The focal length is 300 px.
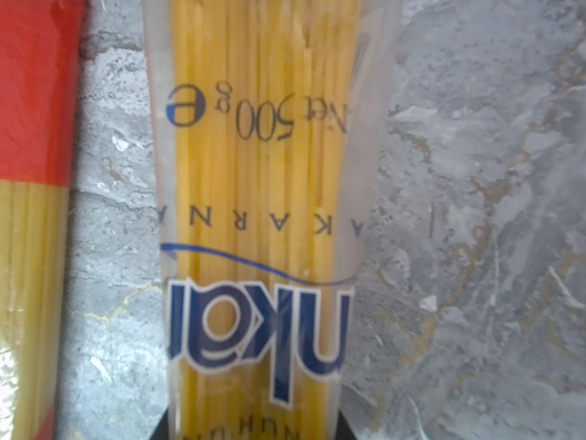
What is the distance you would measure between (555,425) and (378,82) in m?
0.130

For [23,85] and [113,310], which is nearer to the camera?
[23,85]

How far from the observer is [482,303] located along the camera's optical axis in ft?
0.391

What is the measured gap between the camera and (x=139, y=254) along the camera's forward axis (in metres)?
0.108

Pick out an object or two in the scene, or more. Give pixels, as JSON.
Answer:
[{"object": "beige-and-navy bag", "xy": [254, 191]}]

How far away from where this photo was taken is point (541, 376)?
0.121 m

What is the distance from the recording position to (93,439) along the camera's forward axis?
0.108 meters

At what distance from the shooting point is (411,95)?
11.6cm

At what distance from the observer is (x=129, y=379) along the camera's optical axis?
10.9 centimetres

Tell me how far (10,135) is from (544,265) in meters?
0.188

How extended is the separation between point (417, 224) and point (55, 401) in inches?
6.16

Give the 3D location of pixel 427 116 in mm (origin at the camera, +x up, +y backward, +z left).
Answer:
(35, -117, -47)

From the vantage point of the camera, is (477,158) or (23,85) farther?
(477,158)

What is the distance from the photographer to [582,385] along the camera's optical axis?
0.122 metres

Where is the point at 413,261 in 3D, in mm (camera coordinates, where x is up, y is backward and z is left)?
(-14, -117, -42)

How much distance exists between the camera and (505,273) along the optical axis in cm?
12.0

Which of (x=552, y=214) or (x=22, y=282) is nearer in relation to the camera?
(x=22, y=282)

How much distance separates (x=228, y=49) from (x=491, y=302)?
11.9 cm
